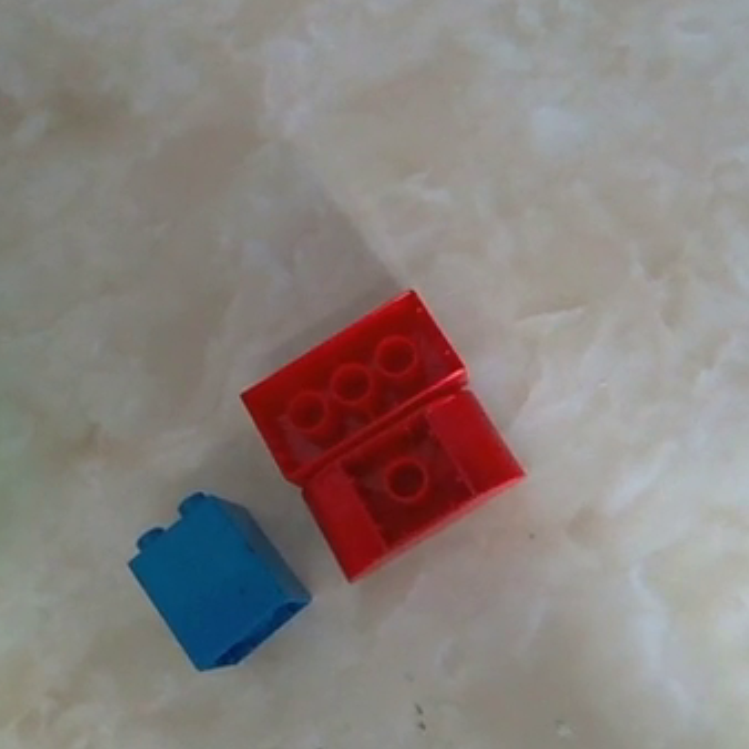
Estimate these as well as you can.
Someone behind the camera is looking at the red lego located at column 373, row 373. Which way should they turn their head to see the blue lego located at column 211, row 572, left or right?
left
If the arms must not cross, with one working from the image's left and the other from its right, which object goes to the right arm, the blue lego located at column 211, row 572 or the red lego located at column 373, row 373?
the red lego
